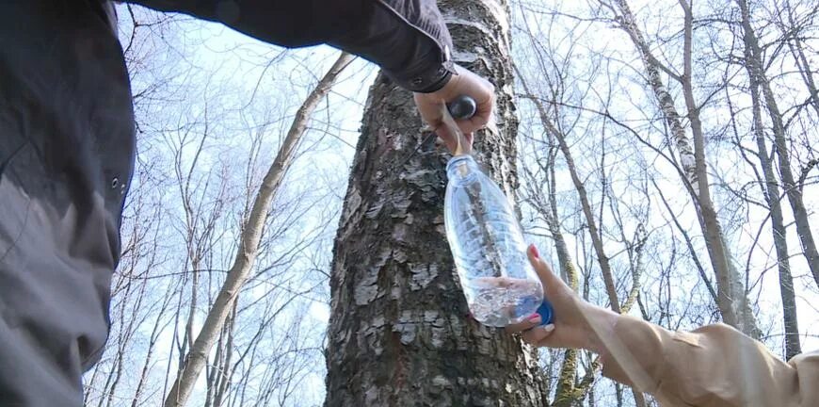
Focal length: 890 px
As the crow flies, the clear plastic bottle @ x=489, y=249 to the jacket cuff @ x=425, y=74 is 39.2 centimetres.
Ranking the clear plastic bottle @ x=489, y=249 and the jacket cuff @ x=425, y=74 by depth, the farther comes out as the clear plastic bottle.
